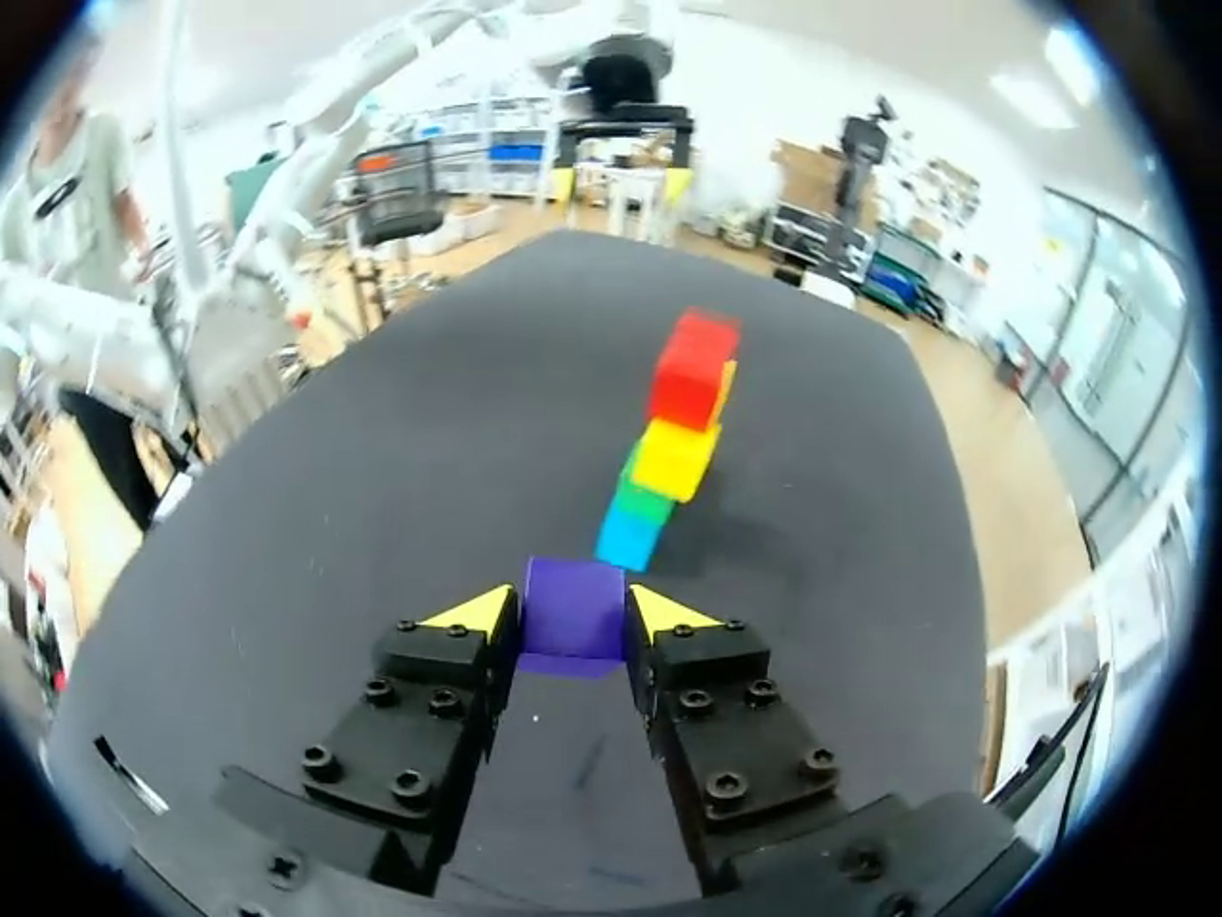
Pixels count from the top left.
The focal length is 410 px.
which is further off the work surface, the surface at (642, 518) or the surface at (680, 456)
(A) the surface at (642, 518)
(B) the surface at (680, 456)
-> (B)
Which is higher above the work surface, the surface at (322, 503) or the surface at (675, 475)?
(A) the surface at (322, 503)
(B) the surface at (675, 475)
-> (B)
